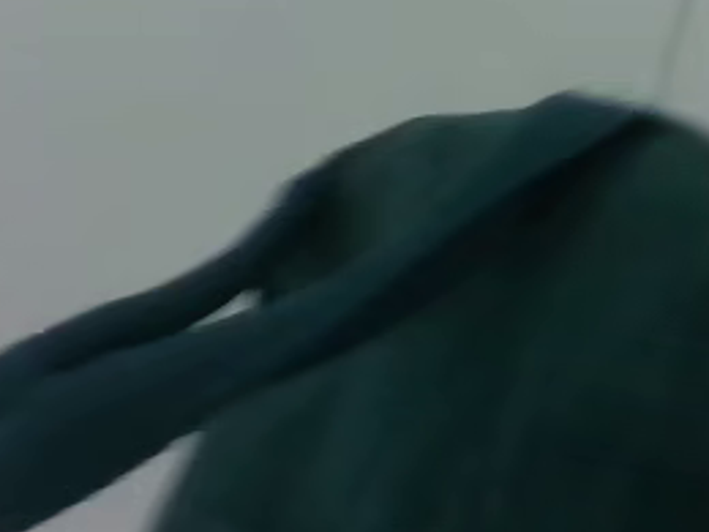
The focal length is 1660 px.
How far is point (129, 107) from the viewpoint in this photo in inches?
18.92

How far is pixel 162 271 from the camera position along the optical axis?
51.2 cm

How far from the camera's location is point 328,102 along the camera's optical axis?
53.6 centimetres

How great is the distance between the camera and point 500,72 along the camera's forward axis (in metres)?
0.589

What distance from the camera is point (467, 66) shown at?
0.577m

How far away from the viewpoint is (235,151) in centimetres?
51.6

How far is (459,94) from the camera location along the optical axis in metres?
0.578

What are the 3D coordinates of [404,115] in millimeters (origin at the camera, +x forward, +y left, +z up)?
(563, -17, 51)

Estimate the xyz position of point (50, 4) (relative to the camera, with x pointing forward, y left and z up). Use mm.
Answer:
(451, 83, 72)

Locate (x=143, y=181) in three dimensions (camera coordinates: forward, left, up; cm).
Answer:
(49.4, 6.3, 2.5)

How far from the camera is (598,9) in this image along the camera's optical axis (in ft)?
2.024

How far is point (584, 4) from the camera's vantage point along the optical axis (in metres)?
0.610
